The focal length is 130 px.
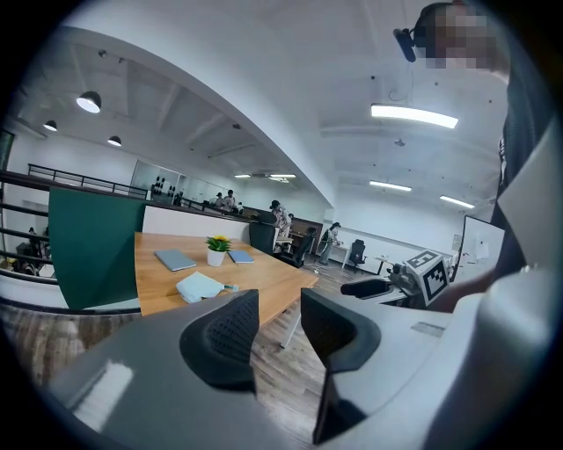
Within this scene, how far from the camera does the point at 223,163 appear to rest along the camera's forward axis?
5.525 metres

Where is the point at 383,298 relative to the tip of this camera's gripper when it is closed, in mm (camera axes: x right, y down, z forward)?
(164, 73, 63)

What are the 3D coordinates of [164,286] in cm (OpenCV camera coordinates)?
(-44.2, 23.9, 38.0)

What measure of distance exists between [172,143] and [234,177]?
295.3 cm

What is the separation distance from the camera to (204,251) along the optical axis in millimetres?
832

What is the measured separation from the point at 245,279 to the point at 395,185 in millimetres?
4020

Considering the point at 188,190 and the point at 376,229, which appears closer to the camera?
the point at 376,229

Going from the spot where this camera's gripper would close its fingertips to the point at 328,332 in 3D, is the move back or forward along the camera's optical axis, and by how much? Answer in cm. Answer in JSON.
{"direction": "back", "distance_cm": 4.6}

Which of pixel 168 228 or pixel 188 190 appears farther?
pixel 188 190

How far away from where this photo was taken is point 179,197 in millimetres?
4571

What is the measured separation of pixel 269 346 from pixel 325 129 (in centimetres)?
377.8

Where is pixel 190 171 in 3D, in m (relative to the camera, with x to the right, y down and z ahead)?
(-3.632, -2.069, 4.509)

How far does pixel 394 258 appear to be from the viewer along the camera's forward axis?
348.6cm

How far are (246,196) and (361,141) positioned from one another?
4786 mm

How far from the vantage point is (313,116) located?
231.9 centimetres

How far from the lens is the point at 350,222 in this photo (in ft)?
14.517

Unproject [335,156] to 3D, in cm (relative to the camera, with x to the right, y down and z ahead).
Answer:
(155.0, -193.5, 340.8)

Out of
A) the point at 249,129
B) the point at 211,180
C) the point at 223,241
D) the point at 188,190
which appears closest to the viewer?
the point at 223,241

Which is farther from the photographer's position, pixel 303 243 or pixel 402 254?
pixel 402 254

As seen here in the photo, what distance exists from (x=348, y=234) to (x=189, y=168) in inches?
259.09

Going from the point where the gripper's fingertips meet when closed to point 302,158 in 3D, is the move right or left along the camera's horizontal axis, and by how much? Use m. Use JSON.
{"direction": "right", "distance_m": 0.387}

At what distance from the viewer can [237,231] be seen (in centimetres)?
146.4

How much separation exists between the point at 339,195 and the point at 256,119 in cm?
421.9

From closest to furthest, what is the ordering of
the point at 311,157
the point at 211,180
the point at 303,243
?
the point at 303,243 → the point at 311,157 → the point at 211,180

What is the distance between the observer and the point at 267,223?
1722mm

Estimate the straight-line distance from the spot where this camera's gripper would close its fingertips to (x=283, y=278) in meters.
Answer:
0.758

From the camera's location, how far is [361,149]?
9.067ft
